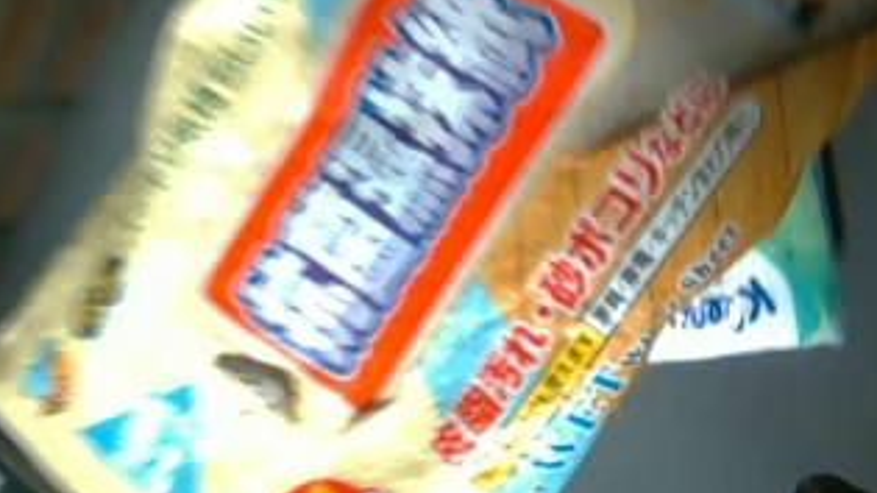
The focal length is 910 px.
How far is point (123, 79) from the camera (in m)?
0.217
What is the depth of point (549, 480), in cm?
16.6
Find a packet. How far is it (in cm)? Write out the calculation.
Position in the image: (313, 360)
Endpoints: (165, 51), (649, 343)
Apparent size = √((649 − 165)² + (343 − 51)²) = 565 px
Actual size ≈ 10.9 cm
Depth = focal length × actual size / apparent size = 910 × 10.9 / 565 = 17.6 cm
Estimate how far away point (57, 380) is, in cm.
19.4
